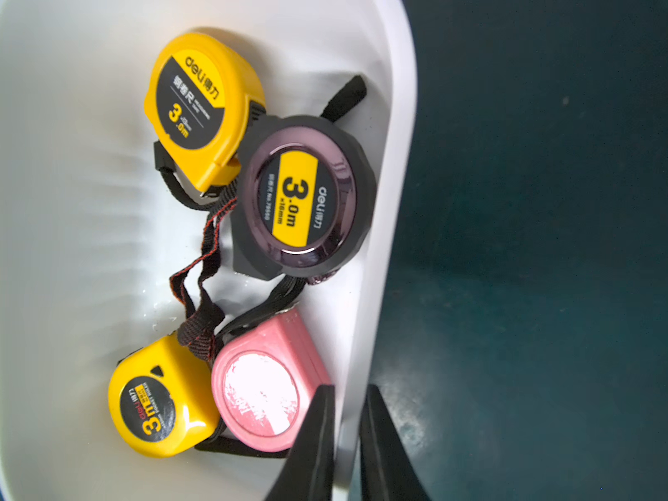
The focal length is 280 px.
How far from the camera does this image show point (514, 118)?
0.413 ft

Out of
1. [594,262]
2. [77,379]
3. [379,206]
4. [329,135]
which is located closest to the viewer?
[379,206]

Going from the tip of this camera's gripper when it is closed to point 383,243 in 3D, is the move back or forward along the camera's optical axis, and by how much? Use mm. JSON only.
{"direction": "back", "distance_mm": 25}

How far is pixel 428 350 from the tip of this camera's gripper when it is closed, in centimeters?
6.8

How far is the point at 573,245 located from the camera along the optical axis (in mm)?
125

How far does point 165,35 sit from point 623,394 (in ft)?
0.846

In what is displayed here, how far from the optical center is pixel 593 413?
0.128m

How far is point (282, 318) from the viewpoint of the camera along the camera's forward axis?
0.445 feet

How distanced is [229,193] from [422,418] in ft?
0.482

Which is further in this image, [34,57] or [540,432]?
[540,432]

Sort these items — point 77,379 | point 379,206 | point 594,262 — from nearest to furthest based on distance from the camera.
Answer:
point 379,206
point 594,262
point 77,379

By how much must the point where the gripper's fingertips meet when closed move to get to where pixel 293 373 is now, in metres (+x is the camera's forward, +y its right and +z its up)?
(0.035, -0.021, -0.004)

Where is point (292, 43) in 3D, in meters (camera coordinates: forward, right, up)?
(0.125, -0.019, 0.087)

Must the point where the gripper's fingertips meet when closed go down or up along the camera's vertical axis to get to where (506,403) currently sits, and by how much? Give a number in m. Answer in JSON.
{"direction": "down", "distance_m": 0.021}

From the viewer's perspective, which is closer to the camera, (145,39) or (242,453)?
(145,39)

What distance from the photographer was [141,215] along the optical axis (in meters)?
0.160

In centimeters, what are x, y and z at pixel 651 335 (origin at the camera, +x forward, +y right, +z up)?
(12.0, 13.8, -3.4)

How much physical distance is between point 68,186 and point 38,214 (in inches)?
0.65

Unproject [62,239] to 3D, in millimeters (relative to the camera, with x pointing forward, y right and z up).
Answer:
(138, -131, 5)

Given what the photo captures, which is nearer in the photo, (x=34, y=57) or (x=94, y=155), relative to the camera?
(x=34, y=57)

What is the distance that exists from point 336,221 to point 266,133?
4.2cm

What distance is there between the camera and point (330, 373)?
145mm

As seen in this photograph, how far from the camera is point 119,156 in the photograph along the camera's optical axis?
14.7 cm

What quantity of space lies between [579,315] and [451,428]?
0.080 m

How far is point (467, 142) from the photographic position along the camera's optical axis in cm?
13.2

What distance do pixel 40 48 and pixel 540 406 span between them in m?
0.258

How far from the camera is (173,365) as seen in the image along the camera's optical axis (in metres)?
0.145
